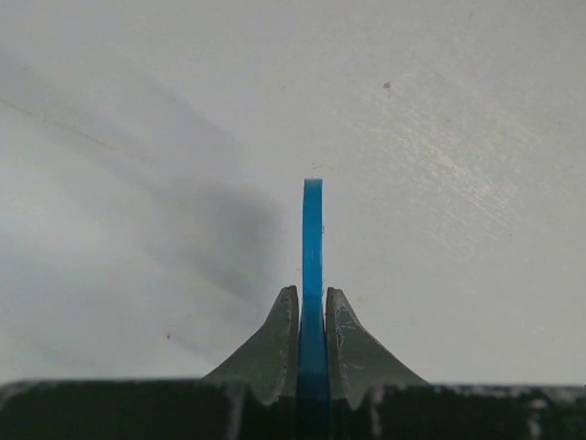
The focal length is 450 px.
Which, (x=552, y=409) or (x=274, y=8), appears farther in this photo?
(x=274, y=8)

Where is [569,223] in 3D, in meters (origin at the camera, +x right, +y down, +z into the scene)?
(0.199, 0.002, 0.305)

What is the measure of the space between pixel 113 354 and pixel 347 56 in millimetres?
245

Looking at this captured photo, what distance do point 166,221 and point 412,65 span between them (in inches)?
7.48

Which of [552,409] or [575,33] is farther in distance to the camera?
[575,33]

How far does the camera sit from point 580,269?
30.7cm

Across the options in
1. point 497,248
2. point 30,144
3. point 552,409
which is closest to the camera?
point 552,409

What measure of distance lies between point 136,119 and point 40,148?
0.060 meters

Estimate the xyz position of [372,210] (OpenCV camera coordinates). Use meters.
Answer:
(0.054, -0.006, 0.295)

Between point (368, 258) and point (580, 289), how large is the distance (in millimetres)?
162

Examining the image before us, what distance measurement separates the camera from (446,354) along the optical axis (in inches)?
11.92

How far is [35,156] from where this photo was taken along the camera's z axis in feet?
0.922

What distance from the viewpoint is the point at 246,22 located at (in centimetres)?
28.4

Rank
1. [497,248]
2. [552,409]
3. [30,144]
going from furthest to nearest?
1. [497,248]
2. [30,144]
3. [552,409]

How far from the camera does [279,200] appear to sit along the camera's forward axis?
29.0 cm

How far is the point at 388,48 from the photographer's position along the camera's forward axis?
291 mm

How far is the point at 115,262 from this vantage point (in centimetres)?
28.6

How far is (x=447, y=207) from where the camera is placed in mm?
298

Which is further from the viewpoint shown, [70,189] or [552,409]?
[70,189]

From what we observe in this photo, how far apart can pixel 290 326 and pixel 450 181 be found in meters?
0.227

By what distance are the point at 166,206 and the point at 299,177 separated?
0.285 ft

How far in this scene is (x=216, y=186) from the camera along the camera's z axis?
288mm

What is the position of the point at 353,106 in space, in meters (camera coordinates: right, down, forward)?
(0.040, -0.074, 0.291)
